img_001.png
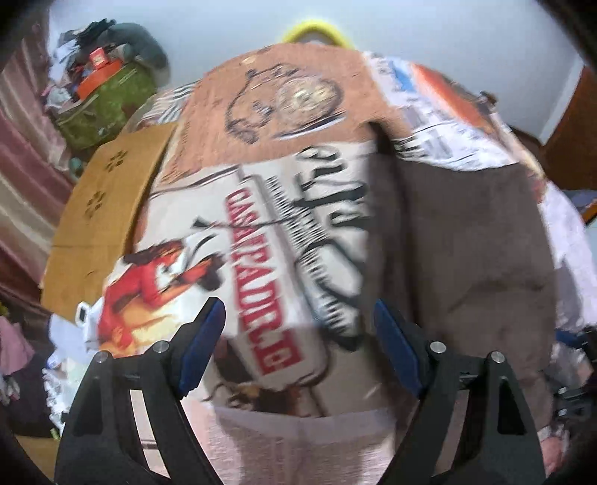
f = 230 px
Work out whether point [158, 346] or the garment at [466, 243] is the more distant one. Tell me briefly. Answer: Farther: the garment at [466, 243]
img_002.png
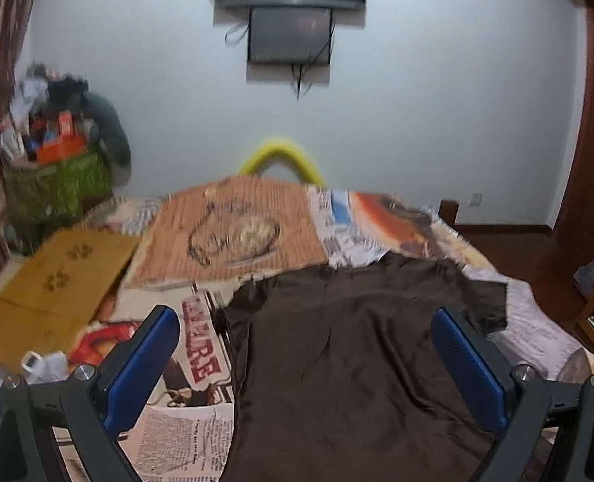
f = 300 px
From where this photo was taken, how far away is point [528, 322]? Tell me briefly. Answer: Somewhere near 35.8 cm.
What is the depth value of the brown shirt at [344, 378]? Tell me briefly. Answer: Somewhere near 32.2 cm.
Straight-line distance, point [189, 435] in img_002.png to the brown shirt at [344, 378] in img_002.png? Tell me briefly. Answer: It comes to 18.5 cm.
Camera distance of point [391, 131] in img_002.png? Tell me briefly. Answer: Maybe 149.1 cm.
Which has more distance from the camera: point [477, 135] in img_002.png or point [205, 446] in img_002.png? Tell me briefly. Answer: Point [477, 135] in img_002.png.
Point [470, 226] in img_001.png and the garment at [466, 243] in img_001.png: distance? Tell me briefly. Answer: It comes to 1.9 cm.
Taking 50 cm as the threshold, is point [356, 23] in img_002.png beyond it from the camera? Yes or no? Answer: yes
